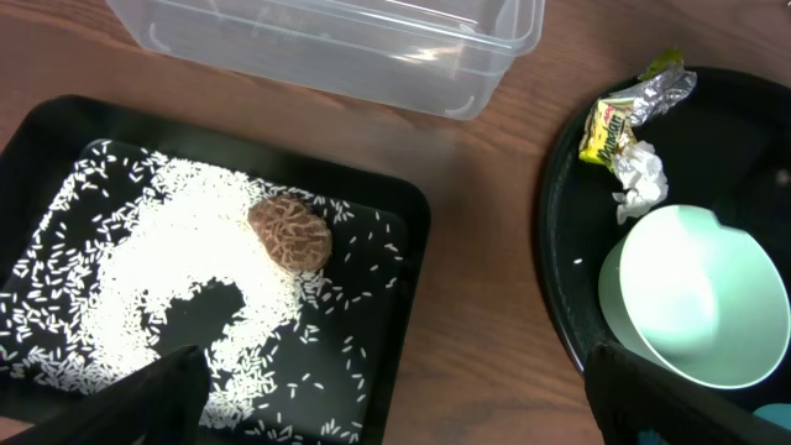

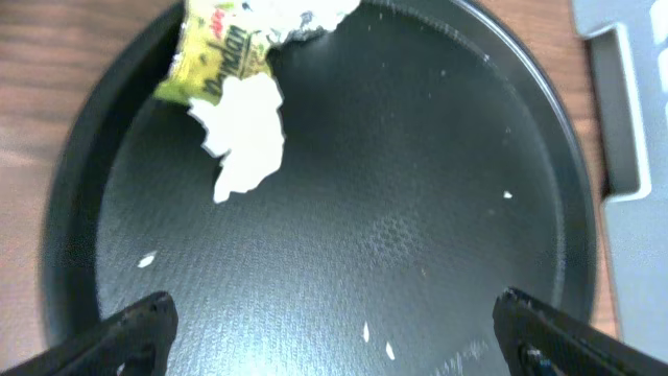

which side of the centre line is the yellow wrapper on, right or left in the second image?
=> left
